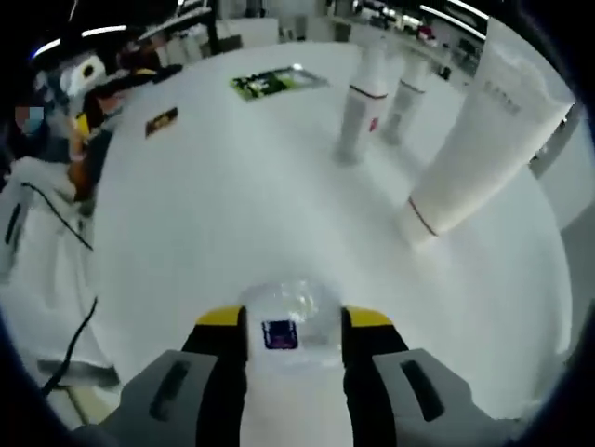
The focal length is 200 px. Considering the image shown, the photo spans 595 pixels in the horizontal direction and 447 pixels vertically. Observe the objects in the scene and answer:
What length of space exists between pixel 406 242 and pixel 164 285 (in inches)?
8.56

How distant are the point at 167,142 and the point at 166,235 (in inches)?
5.68

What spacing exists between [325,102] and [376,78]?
6.42 inches

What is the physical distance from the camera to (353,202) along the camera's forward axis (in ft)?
0.582

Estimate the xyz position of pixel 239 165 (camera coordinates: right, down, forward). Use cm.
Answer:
(-5.9, -5.9, 19.2)

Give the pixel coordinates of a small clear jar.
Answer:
(290, 321)

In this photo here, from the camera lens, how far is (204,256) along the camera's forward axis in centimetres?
14.8

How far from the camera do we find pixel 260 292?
13.6cm

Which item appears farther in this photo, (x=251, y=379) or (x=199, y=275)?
(x=199, y=275)

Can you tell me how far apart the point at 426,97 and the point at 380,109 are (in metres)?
0.387

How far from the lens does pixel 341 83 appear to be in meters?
0.302

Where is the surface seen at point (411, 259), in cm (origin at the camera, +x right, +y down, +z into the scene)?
(10.3, 3.3, 15.4)

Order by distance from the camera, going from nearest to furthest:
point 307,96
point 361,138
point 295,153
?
point 361,138, point 295,153, point 307,96

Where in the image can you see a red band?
(368, 92)

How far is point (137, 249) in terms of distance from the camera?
14.5 cm

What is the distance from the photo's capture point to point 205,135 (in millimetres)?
216

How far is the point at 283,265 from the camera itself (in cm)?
14.9

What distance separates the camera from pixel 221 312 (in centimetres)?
9.9

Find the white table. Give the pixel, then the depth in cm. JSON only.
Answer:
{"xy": [204, 205], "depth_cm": 17.0}

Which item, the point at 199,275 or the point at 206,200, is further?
the point at 206,200

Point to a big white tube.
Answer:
(483, 130)
